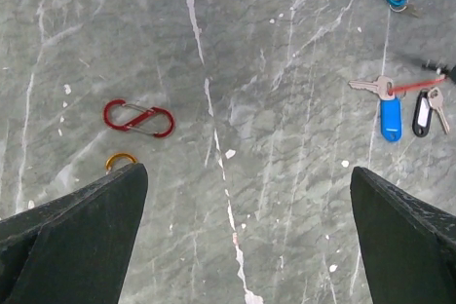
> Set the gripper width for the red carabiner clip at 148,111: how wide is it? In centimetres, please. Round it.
about 2 centimetres
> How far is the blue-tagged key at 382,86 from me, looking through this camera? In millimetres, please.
about 375 millimetres
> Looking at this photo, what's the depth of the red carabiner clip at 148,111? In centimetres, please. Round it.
about 29 centimetres
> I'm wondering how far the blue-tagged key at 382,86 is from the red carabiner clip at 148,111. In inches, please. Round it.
about 9 inches
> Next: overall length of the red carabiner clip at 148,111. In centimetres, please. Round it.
about 5 centimetres
